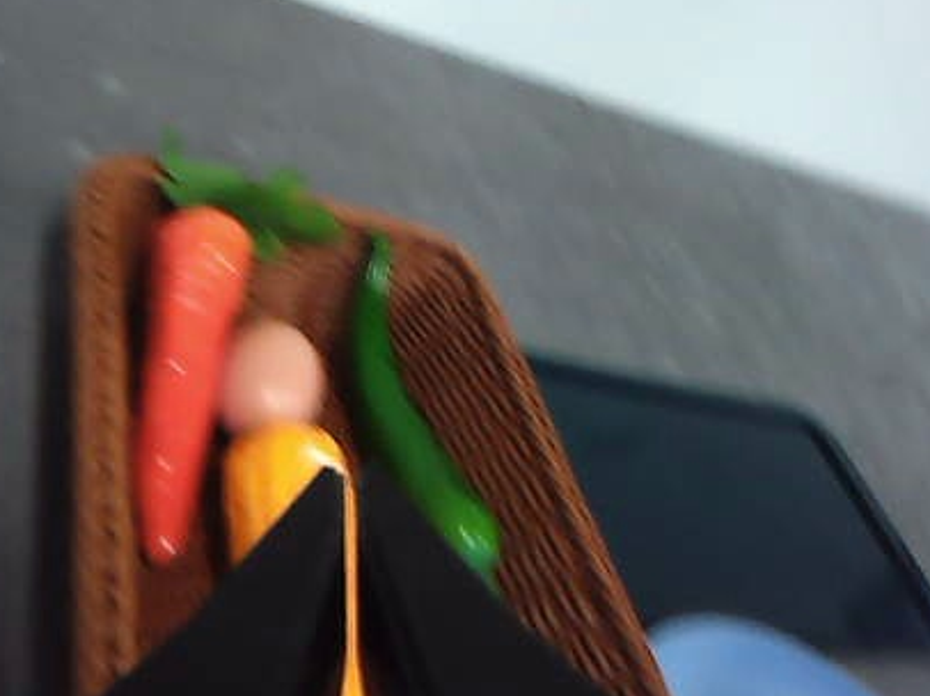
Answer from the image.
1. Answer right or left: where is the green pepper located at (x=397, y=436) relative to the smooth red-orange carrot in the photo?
right
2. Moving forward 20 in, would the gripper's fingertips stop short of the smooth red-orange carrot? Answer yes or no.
no
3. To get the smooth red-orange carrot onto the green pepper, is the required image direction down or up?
down
